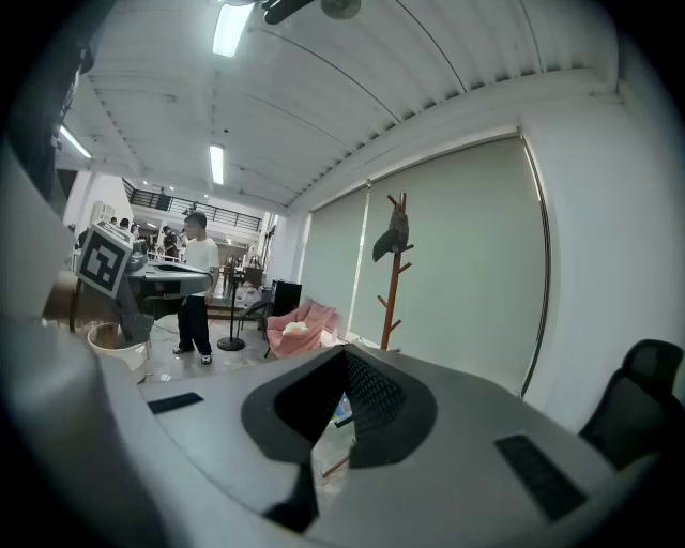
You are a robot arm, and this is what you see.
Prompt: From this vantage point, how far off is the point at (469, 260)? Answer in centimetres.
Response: The camera is 107.0 cm from the point at (469, 260).

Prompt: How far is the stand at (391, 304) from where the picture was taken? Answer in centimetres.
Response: I'd estimate 78.1 cm.

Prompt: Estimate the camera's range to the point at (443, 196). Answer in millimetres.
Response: Looks like 1268 mm.

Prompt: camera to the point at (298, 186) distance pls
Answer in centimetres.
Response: Its depth is about 317.8 cm.

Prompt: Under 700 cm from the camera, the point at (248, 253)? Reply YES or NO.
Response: YES.

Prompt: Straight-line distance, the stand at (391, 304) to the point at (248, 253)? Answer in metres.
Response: Approximately 5.592 m.

